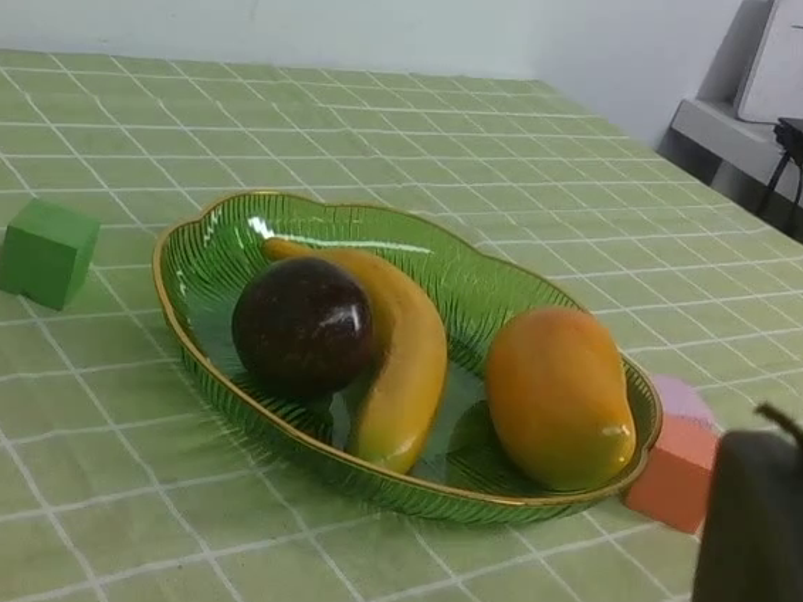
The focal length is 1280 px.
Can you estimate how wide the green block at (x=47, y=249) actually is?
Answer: 40 mm
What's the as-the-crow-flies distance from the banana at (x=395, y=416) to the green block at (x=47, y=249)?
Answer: 180 mm
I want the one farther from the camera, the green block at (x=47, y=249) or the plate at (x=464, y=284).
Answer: the plate
